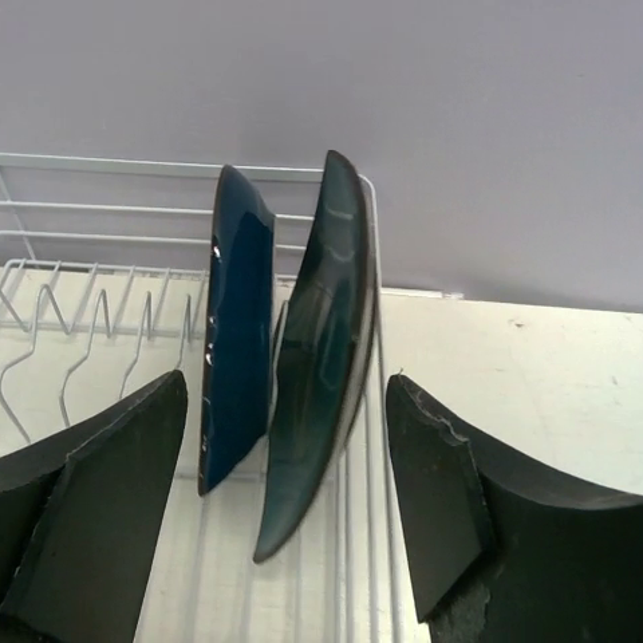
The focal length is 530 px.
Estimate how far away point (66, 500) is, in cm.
7.5
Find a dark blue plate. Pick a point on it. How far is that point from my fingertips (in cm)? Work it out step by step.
Where the fingertips would meet: at (284, 387), depth ≈ 14.9 cm
Dark blue plate: at (236, 369), depth ≈ 24.8 cm
Ahead = object depth - fingertip depth = 24.8 - 14.9 = 9.9 cm
Right of the fingertips ≈ -2.7 cm
Down from the fingertips ≈ 0.2 cm
Straight-line distance = √(ahead² + right² + down²) = √(9.9² + (-2.7)² + 0.2²) = 10.3 cm
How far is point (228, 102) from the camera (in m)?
0.322
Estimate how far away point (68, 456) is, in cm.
8.5
